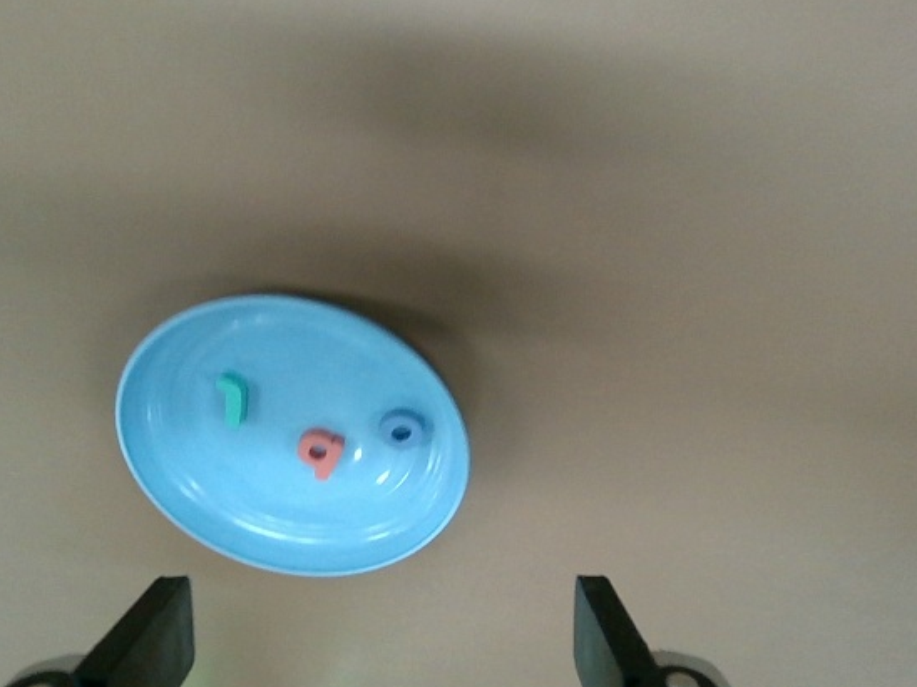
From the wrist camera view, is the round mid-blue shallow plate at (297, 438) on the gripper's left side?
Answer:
Yes.
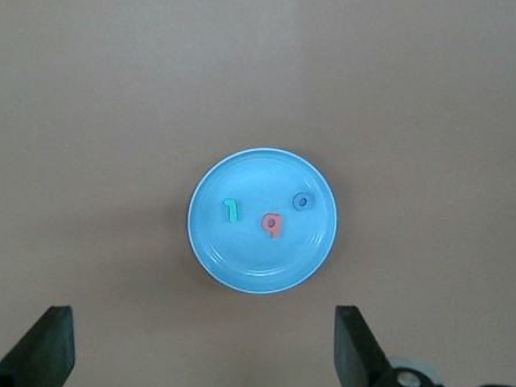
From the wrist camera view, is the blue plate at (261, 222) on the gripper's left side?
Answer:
No.
